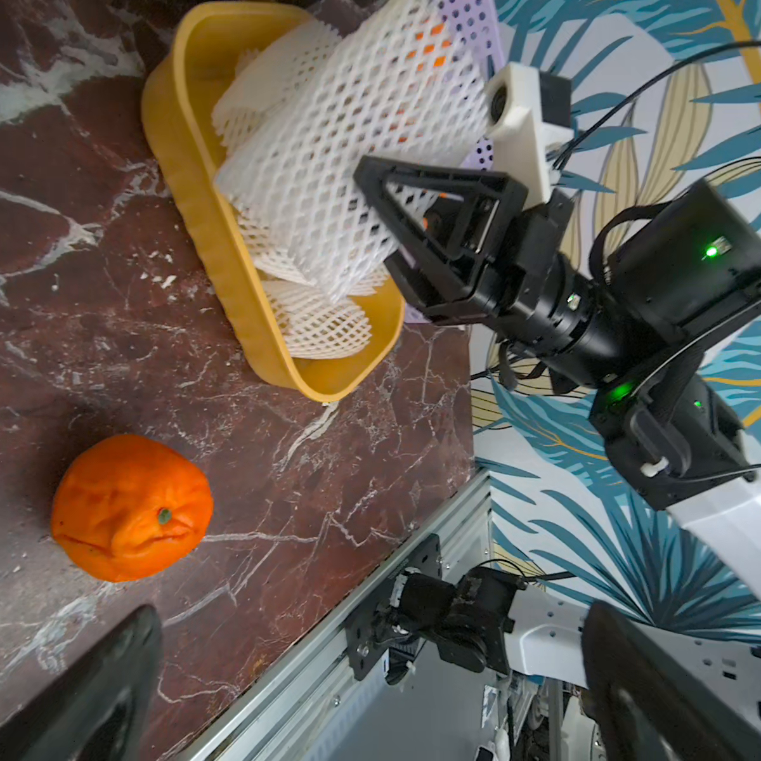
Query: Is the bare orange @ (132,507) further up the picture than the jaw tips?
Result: Yep.
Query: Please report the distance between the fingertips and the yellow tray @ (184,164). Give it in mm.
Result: 257 millimetres.
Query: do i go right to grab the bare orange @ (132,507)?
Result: Nope.
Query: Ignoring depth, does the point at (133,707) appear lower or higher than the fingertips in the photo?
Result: Lower.
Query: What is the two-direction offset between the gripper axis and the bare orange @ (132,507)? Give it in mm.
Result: 119 millimetres to the left, 62 millimetres down.
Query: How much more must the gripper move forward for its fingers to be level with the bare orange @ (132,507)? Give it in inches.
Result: 4.0 inches.
